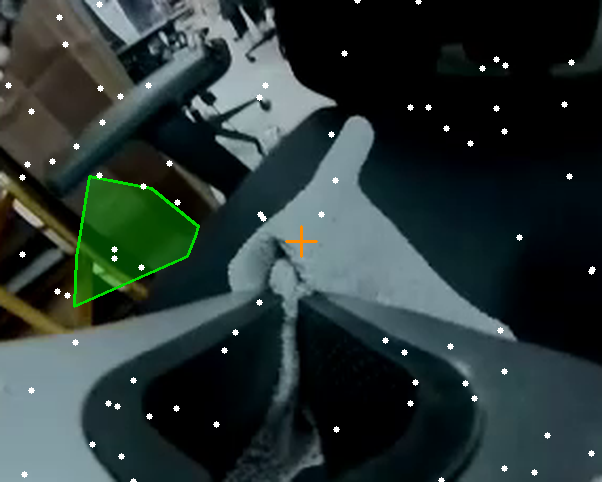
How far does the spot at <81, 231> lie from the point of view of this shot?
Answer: 0.62 metres.
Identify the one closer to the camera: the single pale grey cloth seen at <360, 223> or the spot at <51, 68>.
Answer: The single pale grey cloth seen at <360, 223>.
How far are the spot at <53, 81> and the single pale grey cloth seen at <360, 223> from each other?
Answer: 0.65 metres.
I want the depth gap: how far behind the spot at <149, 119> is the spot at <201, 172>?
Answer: 0.09 metres.
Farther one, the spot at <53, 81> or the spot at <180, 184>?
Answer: The spot at <180, 184>.
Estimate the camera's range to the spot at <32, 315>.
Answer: 0.41 metres.
